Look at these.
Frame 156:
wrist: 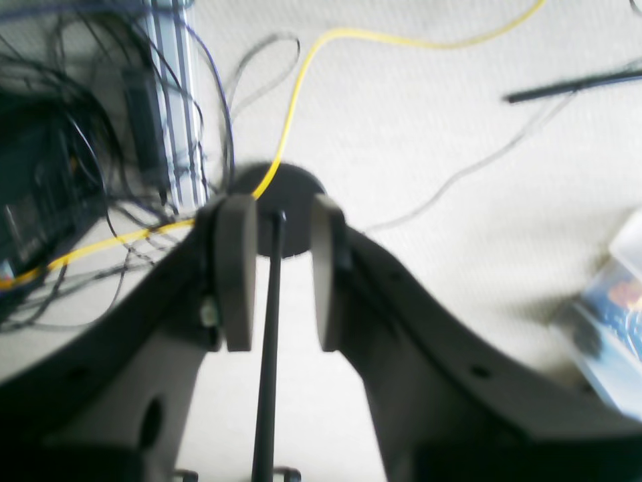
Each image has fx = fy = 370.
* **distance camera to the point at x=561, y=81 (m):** 0.672
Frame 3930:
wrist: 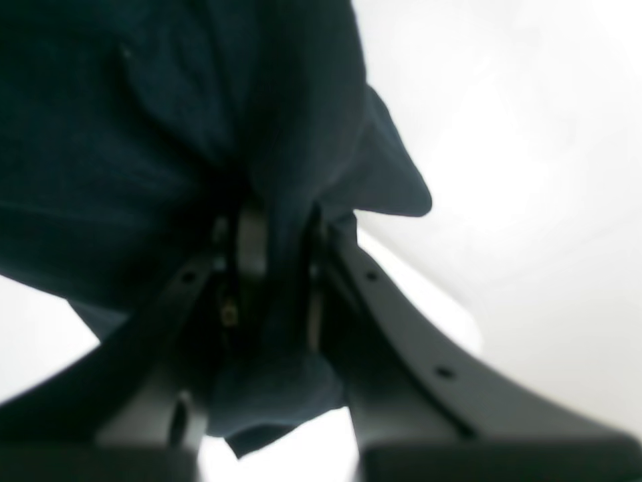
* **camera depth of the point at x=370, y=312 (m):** 0.073
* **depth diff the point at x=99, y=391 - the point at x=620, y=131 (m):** -0.381
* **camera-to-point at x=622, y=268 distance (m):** 0.546
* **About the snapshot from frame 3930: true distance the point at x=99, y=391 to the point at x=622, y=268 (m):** 0.665
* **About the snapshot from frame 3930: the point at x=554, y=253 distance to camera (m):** 0.579
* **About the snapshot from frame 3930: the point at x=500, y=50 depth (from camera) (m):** 0.411
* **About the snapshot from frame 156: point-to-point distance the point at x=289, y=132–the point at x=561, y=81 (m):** 0.474
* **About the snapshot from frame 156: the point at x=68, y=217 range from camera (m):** 0.598
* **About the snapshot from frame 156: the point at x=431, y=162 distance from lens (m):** 0.735
